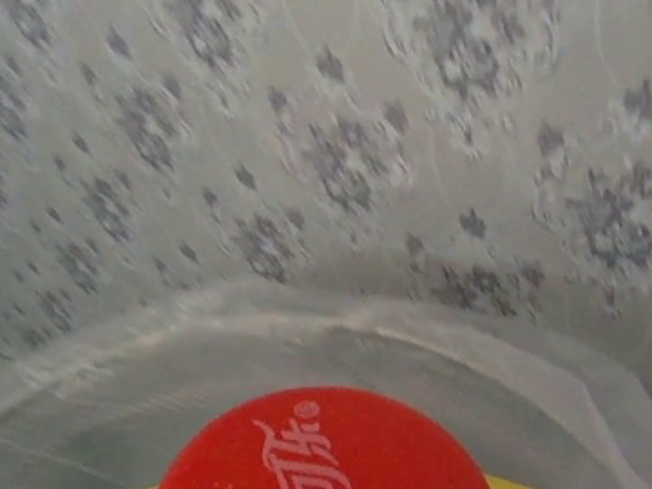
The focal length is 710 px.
How far do you reckon the surface at (156, 198) is from the surface at (546, 480)? Measure in centimetres. Round it. Don't use digits.
Answer: twenty-six centimetres
which of the surface at (325, 274) and the surface at (546, 480) does the camera see from farther away
Answer: the surface at (325, 274)
hey which is further back, the surface at (417, 216) or the surface at (156, 198)
Answer: the surface at (156, 198)
Relative to the camera, is the surface at (299, 133) nearer than the surface at (35, 38)? Answer yes or no.
Answer: yes
